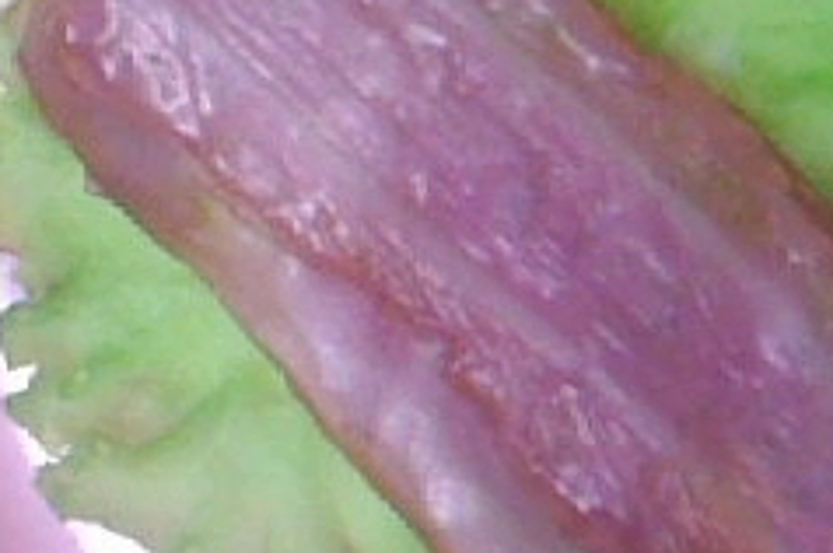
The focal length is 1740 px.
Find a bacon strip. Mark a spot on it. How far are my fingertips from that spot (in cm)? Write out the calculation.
Where the fingertips would meet: at (439, 499), depth ≈ 12.0 cm
Bacon strip: at (495, 232), depth ≈ 18.7 cm
Ahead = object depth − fingertip depth = 18.7 − 12.0 = 6.7 cm
Right of the fingertips ≈ 0.6 cm
Down from the fingertips ≈ -1.1 cm
Total distance = √(ahead² + right² + down²) = √(6.7² + 0.6² + (-1.1)²) = 6.8 cm
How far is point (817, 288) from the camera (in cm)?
17.9
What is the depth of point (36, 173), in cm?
20.4
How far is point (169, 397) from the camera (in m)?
0.202
